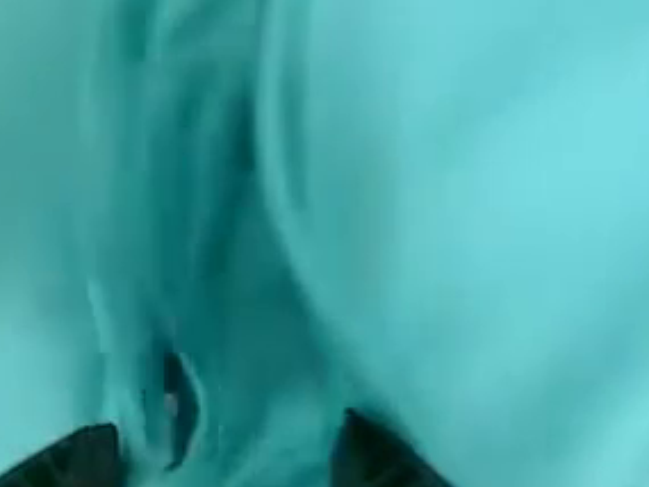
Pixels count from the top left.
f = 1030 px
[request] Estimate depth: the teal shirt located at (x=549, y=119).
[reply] Roughly 12.9 cm
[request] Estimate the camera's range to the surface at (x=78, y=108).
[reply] Roughly 13.4 cm
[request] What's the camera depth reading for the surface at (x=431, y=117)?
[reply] Roughly 12.9 cm
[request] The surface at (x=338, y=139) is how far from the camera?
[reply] Roughly 13.0 cm
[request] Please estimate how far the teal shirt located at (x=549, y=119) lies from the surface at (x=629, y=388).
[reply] Roughly 3.6 cm
